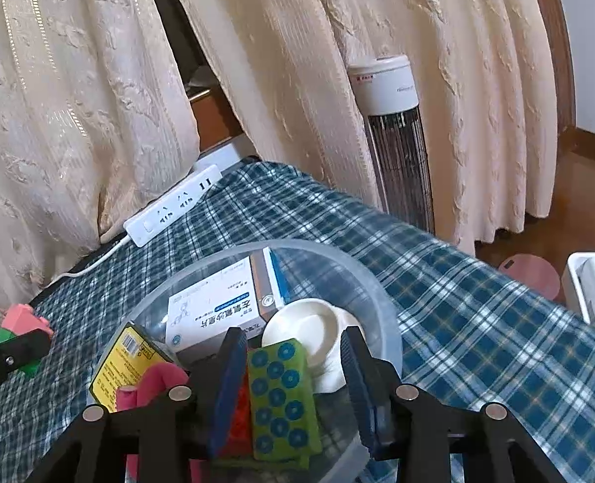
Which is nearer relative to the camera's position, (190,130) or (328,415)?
(328,415)

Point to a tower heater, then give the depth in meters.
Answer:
[395,140], 0.536 meters

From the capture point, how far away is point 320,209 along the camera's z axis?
0.321 metres

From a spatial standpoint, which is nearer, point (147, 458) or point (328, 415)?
point (147, 458)

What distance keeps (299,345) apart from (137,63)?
42.0 cm

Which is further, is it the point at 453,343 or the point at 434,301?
the point at 434,301

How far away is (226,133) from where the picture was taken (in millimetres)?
559

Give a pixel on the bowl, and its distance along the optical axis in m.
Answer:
(375, 289), 0.170 m

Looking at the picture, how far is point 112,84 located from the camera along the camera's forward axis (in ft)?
1.055

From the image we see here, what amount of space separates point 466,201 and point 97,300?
90.5 centimetres

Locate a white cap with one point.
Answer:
(309, 333)

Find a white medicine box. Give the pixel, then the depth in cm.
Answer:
(220, 308), 20.7 cm

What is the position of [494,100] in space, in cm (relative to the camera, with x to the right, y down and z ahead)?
(61.0, -44.8, 73.1)

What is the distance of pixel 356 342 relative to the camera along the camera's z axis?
10.3 cm

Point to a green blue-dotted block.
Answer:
(281, 400)

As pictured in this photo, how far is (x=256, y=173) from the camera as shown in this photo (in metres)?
0.482

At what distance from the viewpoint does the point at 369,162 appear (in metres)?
0.517

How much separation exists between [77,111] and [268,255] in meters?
0.455

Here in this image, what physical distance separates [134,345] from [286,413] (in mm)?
113

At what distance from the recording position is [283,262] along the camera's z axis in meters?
0.231

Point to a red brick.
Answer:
(239, 422)

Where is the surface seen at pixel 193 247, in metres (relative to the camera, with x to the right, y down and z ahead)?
(-0.129, 0.006, 0.365)

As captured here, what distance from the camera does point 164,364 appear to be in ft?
0.464
